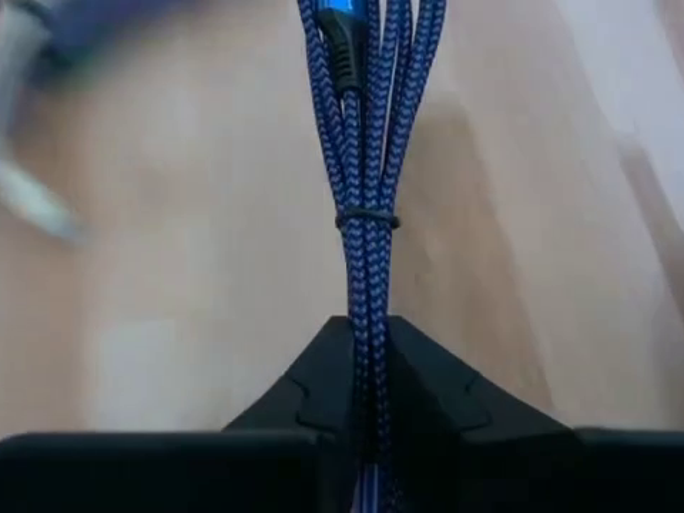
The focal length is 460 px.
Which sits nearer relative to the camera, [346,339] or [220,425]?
[346,339]

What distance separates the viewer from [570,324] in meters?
0.141

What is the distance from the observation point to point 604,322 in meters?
0.140

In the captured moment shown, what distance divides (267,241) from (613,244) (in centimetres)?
11.0

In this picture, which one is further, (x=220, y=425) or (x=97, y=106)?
(x=97, y=106)

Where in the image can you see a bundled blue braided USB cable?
(366,171)

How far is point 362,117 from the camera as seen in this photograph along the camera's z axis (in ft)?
0.354

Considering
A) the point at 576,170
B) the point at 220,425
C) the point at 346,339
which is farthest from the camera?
the point at 576,170

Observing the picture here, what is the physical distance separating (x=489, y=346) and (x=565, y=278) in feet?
0.107

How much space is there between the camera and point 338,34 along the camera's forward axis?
10.8 centimetres

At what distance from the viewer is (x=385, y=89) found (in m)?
0.108

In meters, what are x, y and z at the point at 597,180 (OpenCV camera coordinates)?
(0.084, -0.025, 0.154)

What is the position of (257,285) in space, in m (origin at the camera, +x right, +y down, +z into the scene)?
(-0.027, 0.009, 0.148)

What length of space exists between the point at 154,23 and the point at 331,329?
0.155m

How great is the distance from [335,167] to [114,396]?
9.9cm

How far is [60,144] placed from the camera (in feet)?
0.546

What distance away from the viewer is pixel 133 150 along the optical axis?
165mm

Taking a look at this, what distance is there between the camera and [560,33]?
0.565ft
